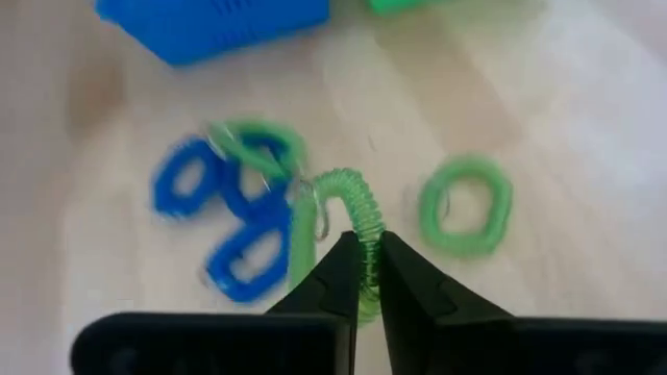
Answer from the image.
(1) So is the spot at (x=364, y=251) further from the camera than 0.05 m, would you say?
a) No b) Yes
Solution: b) Yes
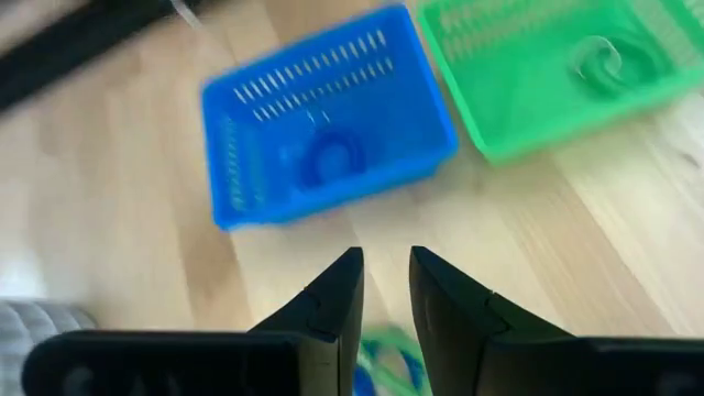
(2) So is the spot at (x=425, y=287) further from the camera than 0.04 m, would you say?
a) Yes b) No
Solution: a) Yes
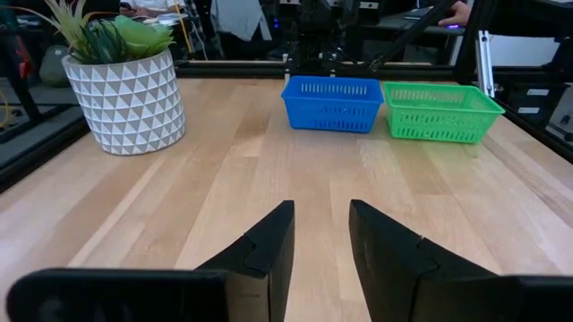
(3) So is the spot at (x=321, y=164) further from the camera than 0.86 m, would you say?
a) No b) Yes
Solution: a) No
